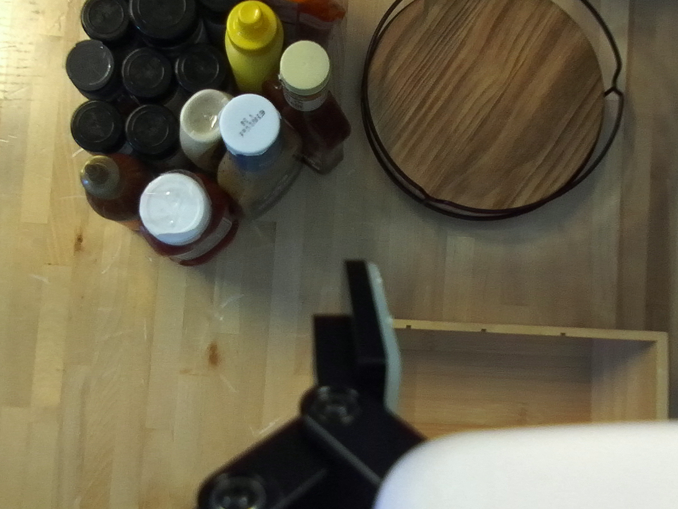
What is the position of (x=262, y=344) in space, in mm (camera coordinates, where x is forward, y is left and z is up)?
(632, 75, -89)

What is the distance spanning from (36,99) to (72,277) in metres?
0.183

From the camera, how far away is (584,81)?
2.124 ft

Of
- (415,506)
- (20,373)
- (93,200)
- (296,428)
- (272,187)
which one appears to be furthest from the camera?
(20,373)

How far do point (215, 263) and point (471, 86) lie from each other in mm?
301

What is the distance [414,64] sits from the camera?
640mm

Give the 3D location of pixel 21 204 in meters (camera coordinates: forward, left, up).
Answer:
(0.629, 0.316, 0.050)

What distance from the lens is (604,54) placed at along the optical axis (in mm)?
674

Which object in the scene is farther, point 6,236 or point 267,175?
point 6,236

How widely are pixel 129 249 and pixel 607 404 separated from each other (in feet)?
1.554

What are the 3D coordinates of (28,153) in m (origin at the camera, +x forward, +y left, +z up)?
(0.634, 0.311, 0.101)

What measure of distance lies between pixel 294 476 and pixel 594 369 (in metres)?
0.594

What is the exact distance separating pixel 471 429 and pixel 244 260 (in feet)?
0.897

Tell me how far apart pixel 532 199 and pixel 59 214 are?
46.1 centimetres

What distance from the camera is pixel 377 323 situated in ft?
0.448

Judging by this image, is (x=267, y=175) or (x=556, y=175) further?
(x=556, y=175)

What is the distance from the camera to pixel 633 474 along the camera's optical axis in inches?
3.33

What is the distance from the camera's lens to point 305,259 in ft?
2.106

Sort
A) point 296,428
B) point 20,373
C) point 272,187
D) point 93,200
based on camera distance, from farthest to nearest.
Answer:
point 20,373 > point 272,187 > point 93,200 > point 296,428

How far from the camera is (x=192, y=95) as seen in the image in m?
0.549

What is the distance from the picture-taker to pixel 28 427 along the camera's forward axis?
0.610m

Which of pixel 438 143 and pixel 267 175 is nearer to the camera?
pixel 267 175

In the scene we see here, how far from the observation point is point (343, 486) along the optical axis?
11.1 cm
